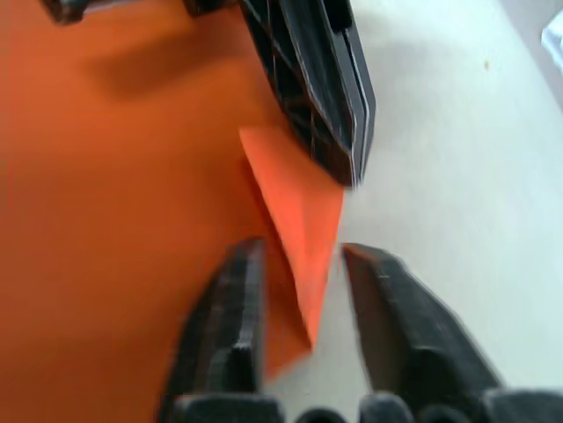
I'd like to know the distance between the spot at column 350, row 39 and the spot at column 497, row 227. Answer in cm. It's about 10 centimetres.
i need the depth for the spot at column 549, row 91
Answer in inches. Around 7 inches.
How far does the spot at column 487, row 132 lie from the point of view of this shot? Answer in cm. Around 16 centimetres.
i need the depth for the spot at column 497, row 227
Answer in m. That's 0.14 metres.
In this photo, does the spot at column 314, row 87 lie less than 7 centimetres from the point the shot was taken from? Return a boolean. false
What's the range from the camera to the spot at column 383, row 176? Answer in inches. Its depth is about 5 inches.
